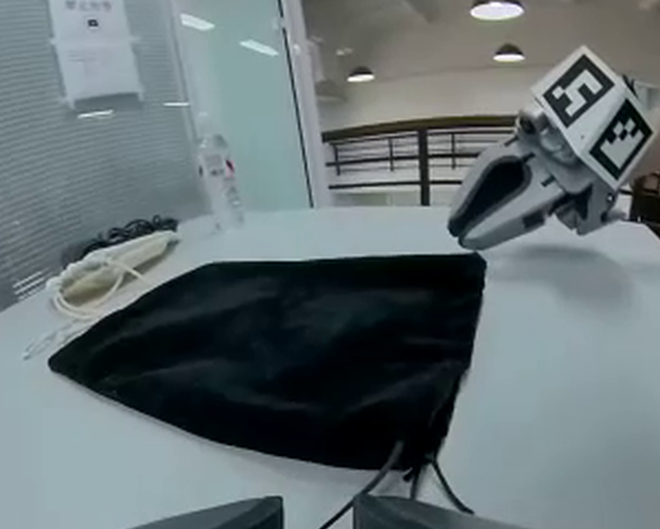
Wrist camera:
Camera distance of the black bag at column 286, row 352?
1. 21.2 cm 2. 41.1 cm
1

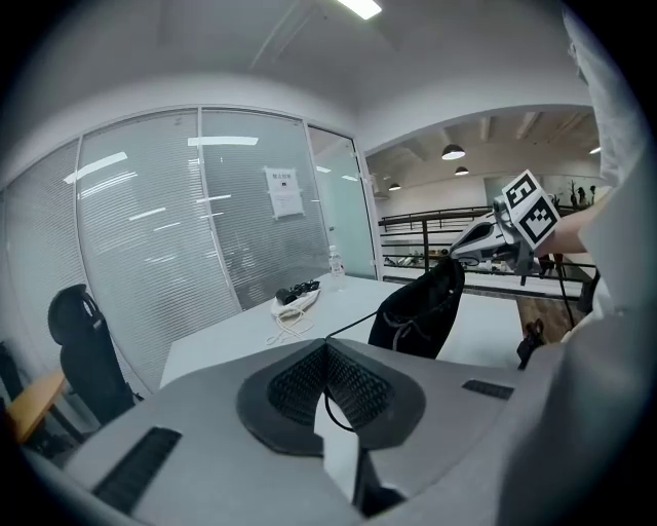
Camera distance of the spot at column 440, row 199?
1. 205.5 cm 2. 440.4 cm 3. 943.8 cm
2

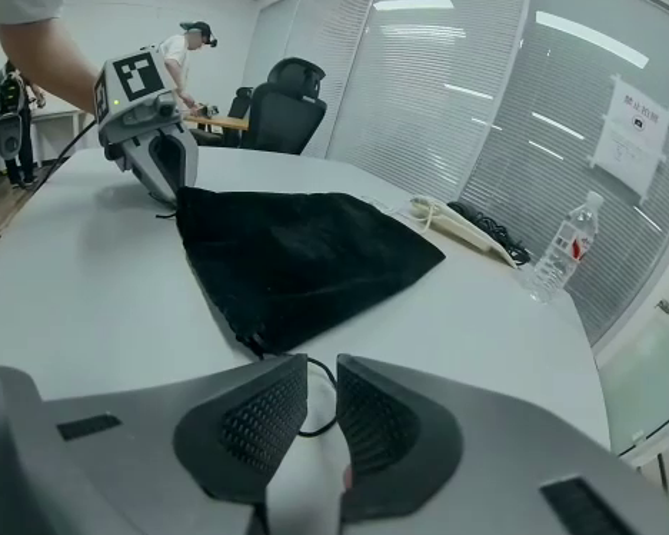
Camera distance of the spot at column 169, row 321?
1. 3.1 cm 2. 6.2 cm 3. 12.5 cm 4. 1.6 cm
3

